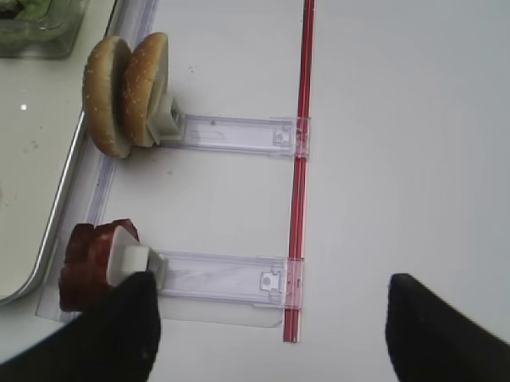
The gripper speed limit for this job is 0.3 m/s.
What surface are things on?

The things are on a plain white surface.

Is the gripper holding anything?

No, the gripper's dark fingers are open with nothing between them.

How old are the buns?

I can't tell how old the buns are from a photo.

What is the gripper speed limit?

The gripper speed limit is 0.3 m/s.

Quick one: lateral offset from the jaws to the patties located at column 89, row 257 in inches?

4.5 inches left

